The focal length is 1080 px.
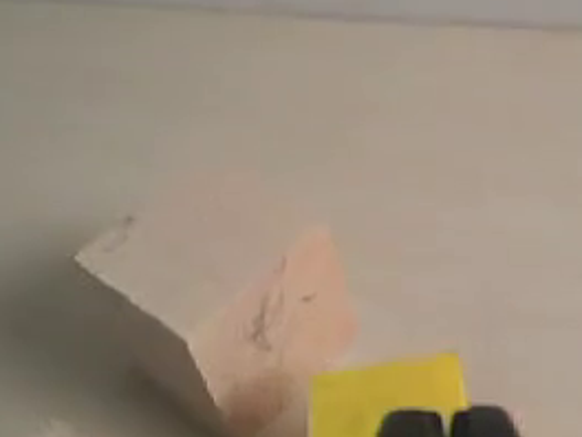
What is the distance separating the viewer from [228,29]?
75.3 cm

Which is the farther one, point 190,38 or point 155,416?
point 190,38

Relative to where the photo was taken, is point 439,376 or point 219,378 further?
point 219,378

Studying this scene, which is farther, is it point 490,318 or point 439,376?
point 490,318

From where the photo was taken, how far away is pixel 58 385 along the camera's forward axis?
0.541 metres

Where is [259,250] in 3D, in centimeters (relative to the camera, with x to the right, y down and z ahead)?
(-1.3, 1.3, 46.4)

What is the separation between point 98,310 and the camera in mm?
573

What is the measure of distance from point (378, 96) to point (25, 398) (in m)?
0.265

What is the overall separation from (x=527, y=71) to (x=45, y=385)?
0.322 meters

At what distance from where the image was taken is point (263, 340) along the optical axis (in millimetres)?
469

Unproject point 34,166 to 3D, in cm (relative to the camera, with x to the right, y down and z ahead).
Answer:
(-15.2, -3.2, 68.0)

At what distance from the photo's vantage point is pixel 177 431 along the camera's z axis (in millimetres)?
503

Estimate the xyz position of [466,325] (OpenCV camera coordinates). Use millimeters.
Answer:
(82, 51, 507)

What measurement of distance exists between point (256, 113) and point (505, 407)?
27.6 centimetres

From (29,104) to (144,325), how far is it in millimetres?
314

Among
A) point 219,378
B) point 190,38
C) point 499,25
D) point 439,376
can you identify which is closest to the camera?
point 439,376

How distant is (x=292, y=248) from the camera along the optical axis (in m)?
0.462

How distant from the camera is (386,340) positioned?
20.17 inches

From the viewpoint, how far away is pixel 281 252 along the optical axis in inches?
18.14

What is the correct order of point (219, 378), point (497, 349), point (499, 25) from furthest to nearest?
point (499, 25), point (497, 349), point (219, 378)

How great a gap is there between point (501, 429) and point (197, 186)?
40.0cm

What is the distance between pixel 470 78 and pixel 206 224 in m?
0.238

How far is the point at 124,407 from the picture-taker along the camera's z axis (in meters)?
0.521
